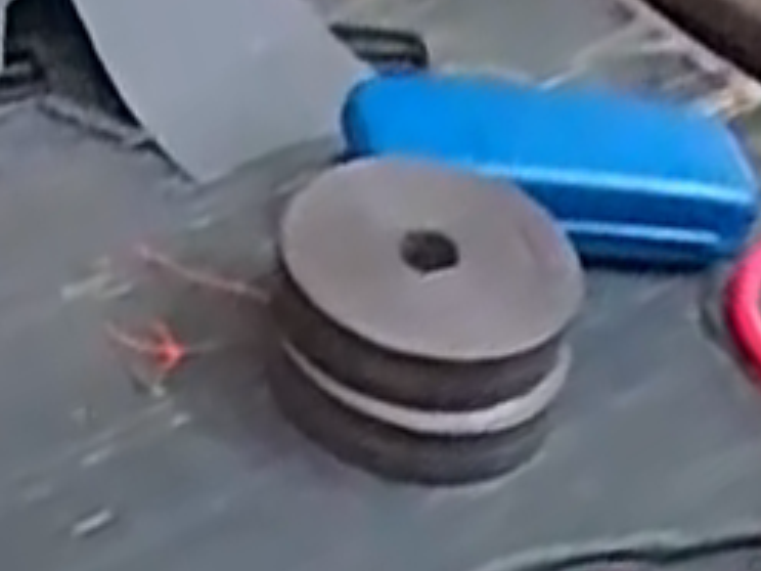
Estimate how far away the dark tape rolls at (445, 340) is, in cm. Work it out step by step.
Endpoints: (425, 160), (425, 484)
Real span ≈ 10.8 cm
Span in pixels = 484 - 160 = 324 px
Focal length ≈ 2060 px
Depth = focal length · real span / span in pixels = 2060 · 10.8 / 324 = 68.7 cm
